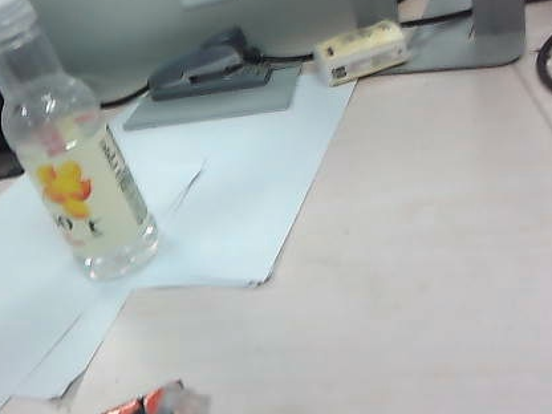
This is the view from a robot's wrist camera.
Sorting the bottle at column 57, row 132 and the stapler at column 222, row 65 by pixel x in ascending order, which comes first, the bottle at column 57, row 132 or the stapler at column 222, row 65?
the bottle

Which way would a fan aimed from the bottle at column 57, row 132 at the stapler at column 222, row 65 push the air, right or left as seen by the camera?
right

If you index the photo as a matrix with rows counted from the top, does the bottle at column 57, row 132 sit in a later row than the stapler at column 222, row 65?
yes

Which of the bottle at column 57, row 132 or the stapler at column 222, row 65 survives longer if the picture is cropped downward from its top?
the bottle

